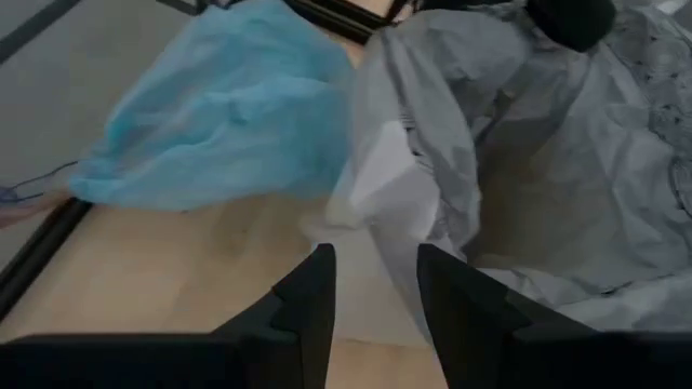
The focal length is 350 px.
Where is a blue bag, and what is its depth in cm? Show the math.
Location: (227, 129)
Endpoints: (112, 116), (345, 91)
Size in the image = sqrt((345 - 112)^2 + (116 - 91)^2) = 234 px
Physical size: about 20.7 cm
Depth = focal length * physical size / size in the image = 350 * 20.7 / 234 = 31.0 cm
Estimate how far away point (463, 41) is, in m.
0.226
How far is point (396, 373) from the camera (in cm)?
39.3
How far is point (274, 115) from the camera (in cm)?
30.7
